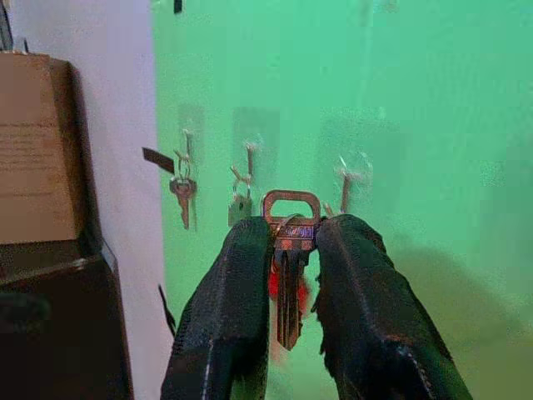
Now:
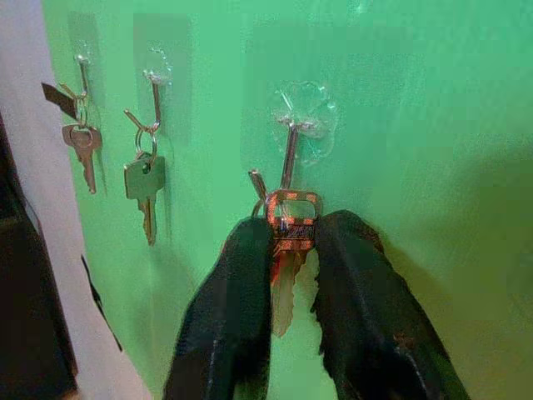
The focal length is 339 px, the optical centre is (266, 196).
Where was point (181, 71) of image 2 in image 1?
[270, 143]
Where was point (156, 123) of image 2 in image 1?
[249, 176]
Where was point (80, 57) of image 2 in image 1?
[186, 131]
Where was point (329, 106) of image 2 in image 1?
[368, 165]
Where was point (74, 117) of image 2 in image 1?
[173, 172]
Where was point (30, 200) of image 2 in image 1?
[110, 243]
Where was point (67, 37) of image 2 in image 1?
[175, 118]
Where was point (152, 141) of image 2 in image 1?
[248, 188]
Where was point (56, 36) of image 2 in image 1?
[165, 117]
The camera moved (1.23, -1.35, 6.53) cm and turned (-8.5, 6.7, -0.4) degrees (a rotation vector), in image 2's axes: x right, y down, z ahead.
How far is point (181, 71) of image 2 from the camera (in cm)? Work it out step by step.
Match in image 1: (270, 143)
Lens distortion: small
With the camera's turn undone = (270, 143) rotated by (8.5, -6.7, 0.4) degrees = (230, 89)
Parallax in x = 230 - 181 = 49 px
Pixels from centre = 230 - 266 = -36 px
Depth = (focal length * move right - pixels from centre * move ahead) / parallax = (339 * 1.23 - (-36) * 6.53) / 49 = (416.97 - (-235.08)) / 49 = 652.05 / 49 = 13.3 cm
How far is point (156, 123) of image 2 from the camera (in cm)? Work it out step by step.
Match in image 1: (249, 176)
Lens distortion: small
With the camera's turn undone = (249, 176) rotated by (8.5, -6.7, 0.4) degrees = (208, 124)
Parallax in x = 208 - 156 = 52 px
Pixels from centre = 208 - 266 = -58 px
Depth = (focal length * move right - pixels from centre * move ahead) / parallax = (339 * 1.23 - (-58) * 6.53) / 52 = (416.97 - (-378.74)) / 52 = 795.71 / 52 = 15.3 cm
